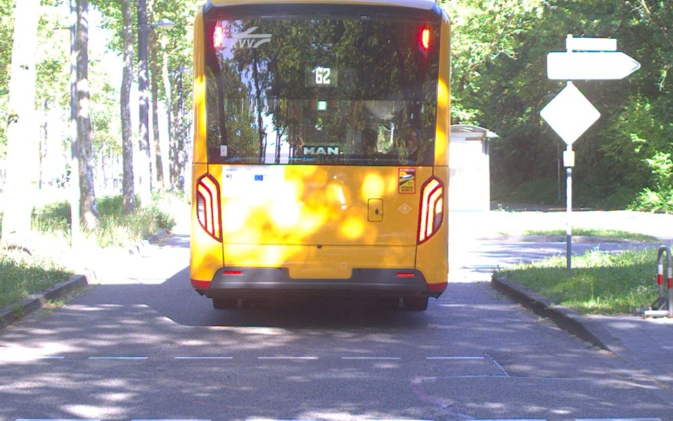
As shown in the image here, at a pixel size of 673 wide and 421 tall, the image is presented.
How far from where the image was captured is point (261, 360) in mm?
15885

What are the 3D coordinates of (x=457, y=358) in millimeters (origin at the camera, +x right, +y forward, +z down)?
(1038, 16197, 1251)

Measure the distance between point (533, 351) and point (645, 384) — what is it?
8.61ft

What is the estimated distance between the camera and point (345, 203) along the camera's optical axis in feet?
58.7

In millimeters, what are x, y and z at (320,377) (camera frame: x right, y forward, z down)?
(-126, 14632, 1277)

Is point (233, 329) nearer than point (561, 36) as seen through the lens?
Yes

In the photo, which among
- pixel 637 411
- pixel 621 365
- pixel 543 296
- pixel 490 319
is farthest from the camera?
pixel 543 296

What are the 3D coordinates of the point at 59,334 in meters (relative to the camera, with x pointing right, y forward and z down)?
(-2.62, 17.99, 1.17)

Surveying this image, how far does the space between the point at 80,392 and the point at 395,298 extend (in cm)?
536

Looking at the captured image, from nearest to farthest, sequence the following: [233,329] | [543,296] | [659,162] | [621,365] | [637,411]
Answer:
[637,411]
[621,365]
[233,329]
[543,296]
[659,162]

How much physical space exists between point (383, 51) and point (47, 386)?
559 cm

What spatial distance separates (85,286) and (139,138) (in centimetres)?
2727

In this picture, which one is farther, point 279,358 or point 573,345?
point 573,345

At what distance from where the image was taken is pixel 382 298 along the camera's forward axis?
60.2 ft

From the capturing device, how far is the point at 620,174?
70238 mm

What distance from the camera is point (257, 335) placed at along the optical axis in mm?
18317

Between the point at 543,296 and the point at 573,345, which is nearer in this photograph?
the point at 573,345

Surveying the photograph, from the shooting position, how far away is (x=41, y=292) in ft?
71.5

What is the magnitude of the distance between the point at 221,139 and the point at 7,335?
2.70 meters

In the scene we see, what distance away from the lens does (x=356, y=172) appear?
17.9 metres

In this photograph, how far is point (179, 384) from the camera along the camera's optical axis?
14.1m

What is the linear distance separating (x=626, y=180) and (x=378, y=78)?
173ft

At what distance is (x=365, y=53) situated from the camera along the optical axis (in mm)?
17857
